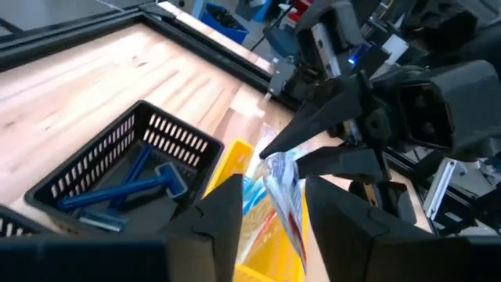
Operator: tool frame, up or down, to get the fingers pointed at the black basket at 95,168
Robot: Down
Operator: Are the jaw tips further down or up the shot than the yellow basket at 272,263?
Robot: Up
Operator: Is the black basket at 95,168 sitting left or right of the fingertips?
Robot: Left
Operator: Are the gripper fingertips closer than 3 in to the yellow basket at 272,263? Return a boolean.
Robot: False
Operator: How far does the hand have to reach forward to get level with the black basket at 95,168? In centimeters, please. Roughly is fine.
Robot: About 12 cm
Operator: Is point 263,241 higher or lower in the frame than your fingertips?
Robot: Lower
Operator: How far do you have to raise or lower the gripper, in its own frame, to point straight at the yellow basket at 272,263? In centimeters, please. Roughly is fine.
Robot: 17 cm down
